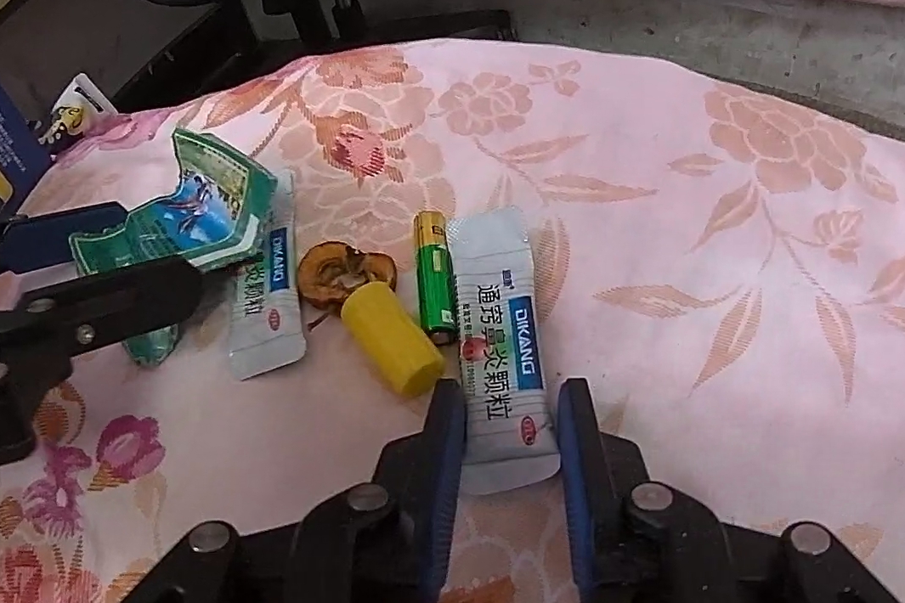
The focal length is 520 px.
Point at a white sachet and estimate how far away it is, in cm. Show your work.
Position in the image: (504, 357)
Edge pixels: (458, 353), (538, 349)
Size in the image = √((538 − 458)² + (353 − 349)²) = 80 px
Physical size ≈ 2.1 cm
Distance = focal length × physical size ÷ size in the image = 520 × 2.1 ÷ 80 = 13.7 cm
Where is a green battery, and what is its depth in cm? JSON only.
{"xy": [433, 277], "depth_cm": 14.7}
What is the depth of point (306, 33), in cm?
115.1
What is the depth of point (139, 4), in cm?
93.2
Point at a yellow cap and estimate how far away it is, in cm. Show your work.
Position in the image: (391, 336)
Edge pixels: (369, 360), (415, 323)
Size in the image = √((415 − 369)² + (360 − 323)²) = 59 px
Physical size ≈ 1.6 cm
Distance = focal length × physical size ÷ size in the image = 520 × 1.6 ÷ 59 = 14.1 cm
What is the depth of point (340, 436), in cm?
12.0
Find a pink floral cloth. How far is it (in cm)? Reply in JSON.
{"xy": [772, 273], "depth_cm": 13.8}
